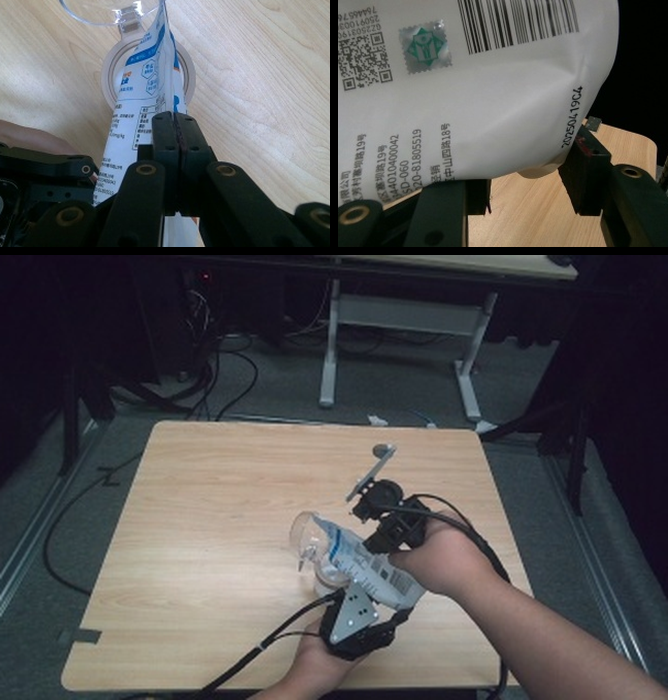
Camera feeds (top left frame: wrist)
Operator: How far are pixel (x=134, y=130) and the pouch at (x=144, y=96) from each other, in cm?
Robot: Just about 2.6 centimetres.
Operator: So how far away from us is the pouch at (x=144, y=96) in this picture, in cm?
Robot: 16.1 centimetres.
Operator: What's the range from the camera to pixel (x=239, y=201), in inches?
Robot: About 2.4 inches from the camera.
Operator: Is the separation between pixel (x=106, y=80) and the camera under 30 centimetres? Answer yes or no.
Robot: Yes
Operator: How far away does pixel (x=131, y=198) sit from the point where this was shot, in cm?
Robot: Maybe 6.0 centimetres.
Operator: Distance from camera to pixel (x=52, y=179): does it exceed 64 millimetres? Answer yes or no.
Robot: Yes
